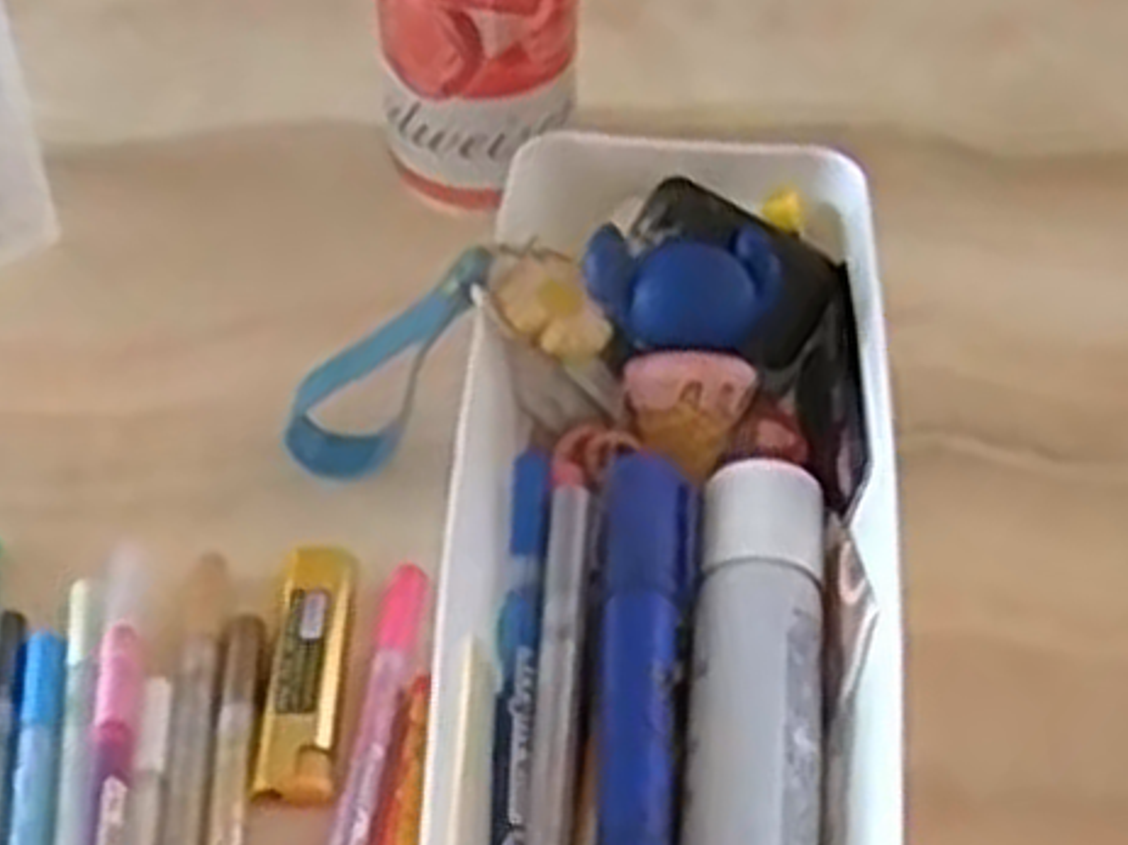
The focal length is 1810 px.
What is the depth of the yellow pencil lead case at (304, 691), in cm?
49.3
